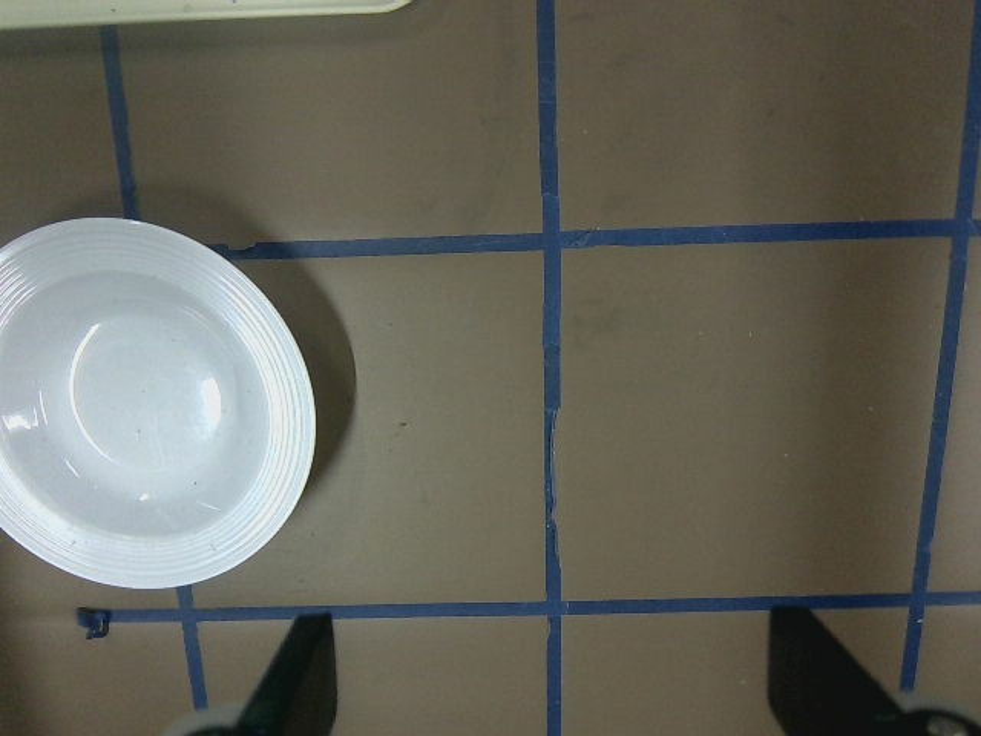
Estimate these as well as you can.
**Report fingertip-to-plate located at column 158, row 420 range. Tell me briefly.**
36 cm.

